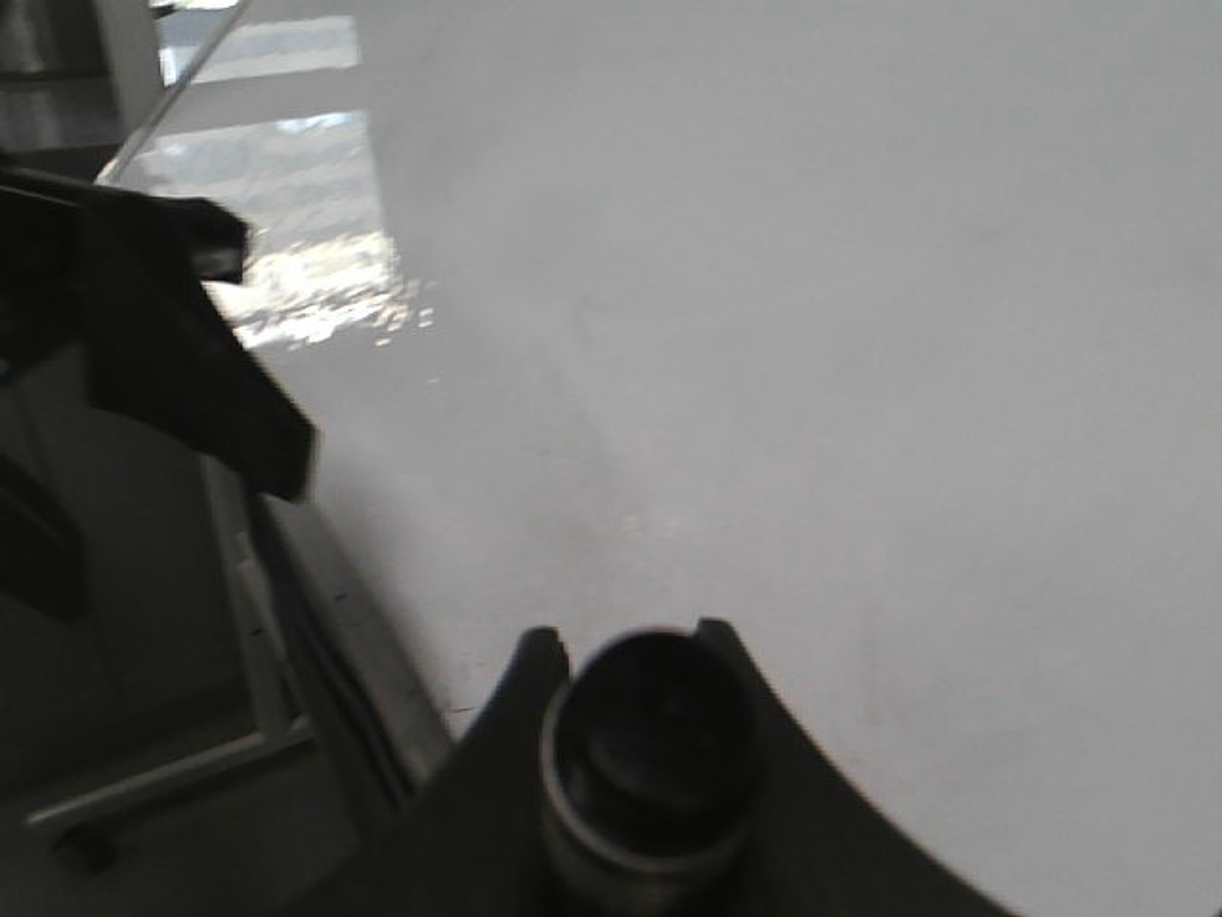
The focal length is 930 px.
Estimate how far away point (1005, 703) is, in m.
0.23
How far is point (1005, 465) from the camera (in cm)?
25.2
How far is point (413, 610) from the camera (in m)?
0.36
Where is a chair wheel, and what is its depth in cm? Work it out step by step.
Pixel: (83, 849)
Edge pixels: (66, 832), (104, 870)
Span in pixels = sqrt((104 - 66)^2 + (870 - 832)^2) = 54 px
Physical span: about 6.7 cm
Distance from the camera = focal length * physical span / span in pixels = 930 * 6.7 / 54 = 115.4 cm
